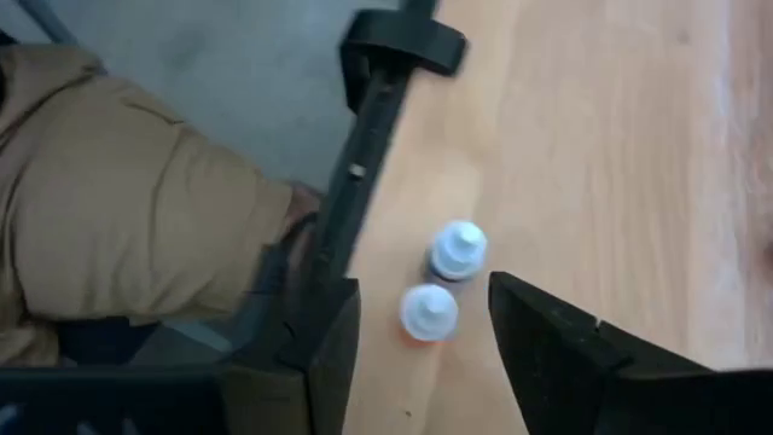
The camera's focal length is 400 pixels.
To grasp the small white-capped bottle located at <460, 243>, what opening width is needed?
Answer:
17 millimetres.
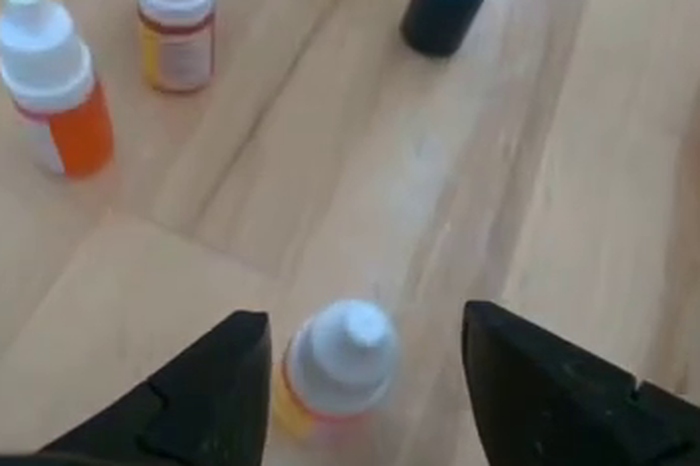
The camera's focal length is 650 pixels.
To grasp the round white cap located at <346, 348>, what opening width is needed?
Answer:
17 millimetres.
